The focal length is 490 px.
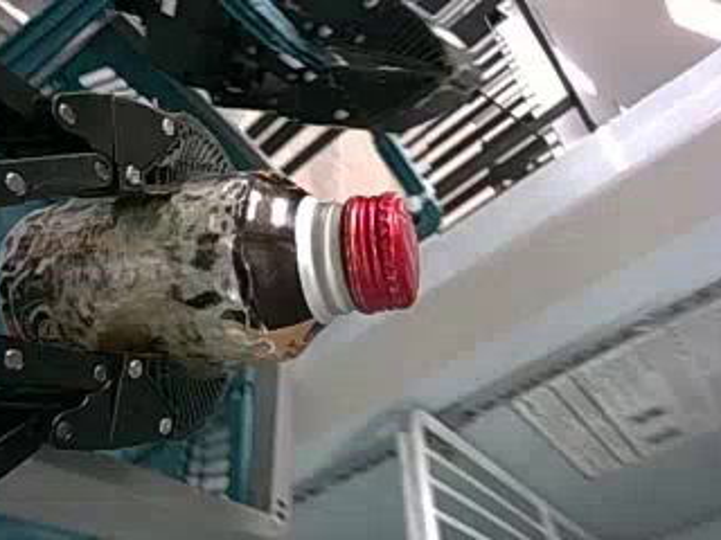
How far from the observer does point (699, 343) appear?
0.869 feet

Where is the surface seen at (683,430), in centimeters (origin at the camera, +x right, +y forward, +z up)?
(22.1, 32.1, -11.0)

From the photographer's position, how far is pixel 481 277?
0.237 metres

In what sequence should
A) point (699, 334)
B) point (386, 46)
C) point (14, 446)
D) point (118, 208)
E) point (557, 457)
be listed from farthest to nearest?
point (557, 457) → point (699, 334) → point (386, 46) → point (118, 208) → point (14, 446)

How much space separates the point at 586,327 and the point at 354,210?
0.180 m

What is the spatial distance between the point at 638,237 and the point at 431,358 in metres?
0.120

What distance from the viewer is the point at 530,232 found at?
22.6 cm

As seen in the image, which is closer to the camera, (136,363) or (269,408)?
(136,363)

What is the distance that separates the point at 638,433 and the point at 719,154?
0.205 m

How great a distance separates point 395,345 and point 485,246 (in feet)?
0.235

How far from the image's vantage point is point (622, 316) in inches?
9.85

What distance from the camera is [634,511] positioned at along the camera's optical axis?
39.3 cm

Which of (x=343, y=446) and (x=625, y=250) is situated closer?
(x=625, y=250)

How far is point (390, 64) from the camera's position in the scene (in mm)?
201

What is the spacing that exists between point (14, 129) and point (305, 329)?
0.276 ft

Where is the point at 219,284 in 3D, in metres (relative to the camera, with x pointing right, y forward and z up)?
(-0.035, 0.123, -0.004)

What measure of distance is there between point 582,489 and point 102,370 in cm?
36.2

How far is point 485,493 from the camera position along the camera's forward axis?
294 mm

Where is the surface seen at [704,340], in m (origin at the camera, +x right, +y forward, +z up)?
(0.193, 0.264, -0.040)

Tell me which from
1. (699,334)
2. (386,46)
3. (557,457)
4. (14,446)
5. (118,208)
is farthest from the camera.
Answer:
(557,457)

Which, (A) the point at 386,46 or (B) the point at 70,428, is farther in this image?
(A) the point at 386,46

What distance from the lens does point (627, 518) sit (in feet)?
1.312

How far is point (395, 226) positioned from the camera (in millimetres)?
129
